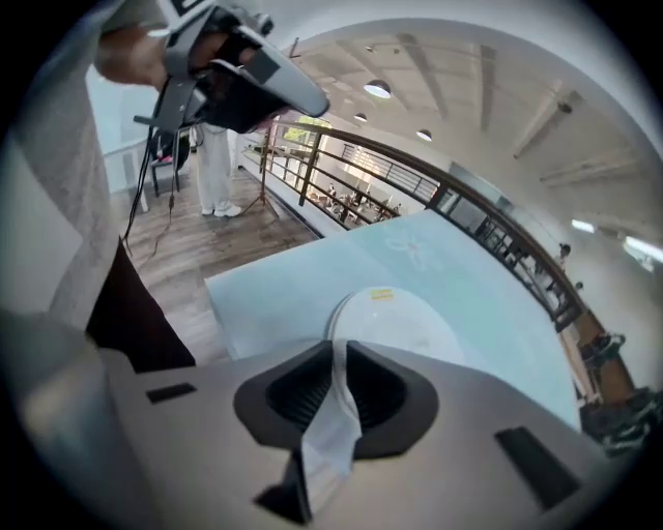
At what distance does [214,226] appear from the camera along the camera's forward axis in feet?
4.003

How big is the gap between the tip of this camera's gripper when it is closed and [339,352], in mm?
24

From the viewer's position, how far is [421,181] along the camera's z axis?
213.14 inches

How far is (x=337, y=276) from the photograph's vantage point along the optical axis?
0.188 m

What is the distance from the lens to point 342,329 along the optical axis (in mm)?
132

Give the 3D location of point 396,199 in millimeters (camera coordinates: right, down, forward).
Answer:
(2509, -2678, 6197)

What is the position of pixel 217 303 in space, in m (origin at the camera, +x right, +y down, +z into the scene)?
(-0.107, 0.038, 0.115)

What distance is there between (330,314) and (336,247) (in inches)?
4.33

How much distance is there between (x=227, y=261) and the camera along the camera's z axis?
101.5 cm

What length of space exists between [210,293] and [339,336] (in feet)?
0.406

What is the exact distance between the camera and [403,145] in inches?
211.24

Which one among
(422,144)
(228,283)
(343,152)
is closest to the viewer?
(228,283)

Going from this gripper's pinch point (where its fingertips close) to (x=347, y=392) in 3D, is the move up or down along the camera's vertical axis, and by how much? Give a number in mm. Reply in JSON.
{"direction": "down", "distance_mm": 47}

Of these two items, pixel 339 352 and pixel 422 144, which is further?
pixel 422 144

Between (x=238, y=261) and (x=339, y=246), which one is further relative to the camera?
(x=238, y=261)

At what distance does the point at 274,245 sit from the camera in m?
1.287

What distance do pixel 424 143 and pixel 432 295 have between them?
733.5cm

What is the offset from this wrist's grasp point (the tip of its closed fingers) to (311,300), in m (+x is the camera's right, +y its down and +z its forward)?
(-0.020, -0.013, 0.046)

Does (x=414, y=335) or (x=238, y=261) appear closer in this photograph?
(x=414, y=335)

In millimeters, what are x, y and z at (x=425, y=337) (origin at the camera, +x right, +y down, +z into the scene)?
(97, 85, 150)

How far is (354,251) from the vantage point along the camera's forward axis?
240 mm

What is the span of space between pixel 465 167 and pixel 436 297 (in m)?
7.085

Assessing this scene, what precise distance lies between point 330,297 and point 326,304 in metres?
0.011

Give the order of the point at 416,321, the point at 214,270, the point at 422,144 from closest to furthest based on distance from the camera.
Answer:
1. the point at 416,321
2. the point at 214,270
3. the point at 422,144

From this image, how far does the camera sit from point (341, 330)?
0.130 m

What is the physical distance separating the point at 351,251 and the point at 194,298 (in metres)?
1.074

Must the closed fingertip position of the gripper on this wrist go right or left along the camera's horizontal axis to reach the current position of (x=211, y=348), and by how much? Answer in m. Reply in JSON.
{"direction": "left", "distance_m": 0.648}
